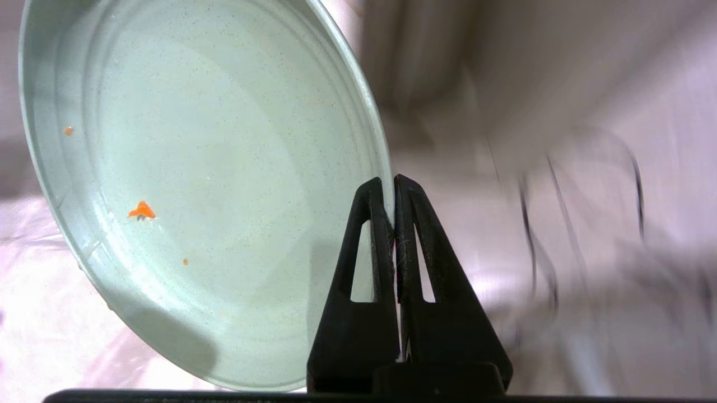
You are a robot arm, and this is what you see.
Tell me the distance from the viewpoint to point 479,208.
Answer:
About 66.8 centimeters
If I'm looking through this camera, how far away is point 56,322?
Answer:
About 58.4 centimeters
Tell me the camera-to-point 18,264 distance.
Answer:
About 61.6 centimeters
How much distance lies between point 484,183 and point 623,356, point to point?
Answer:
About 36.0 centimeters
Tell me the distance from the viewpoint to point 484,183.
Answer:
About 68.4 centimeters
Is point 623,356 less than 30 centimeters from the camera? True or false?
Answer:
False
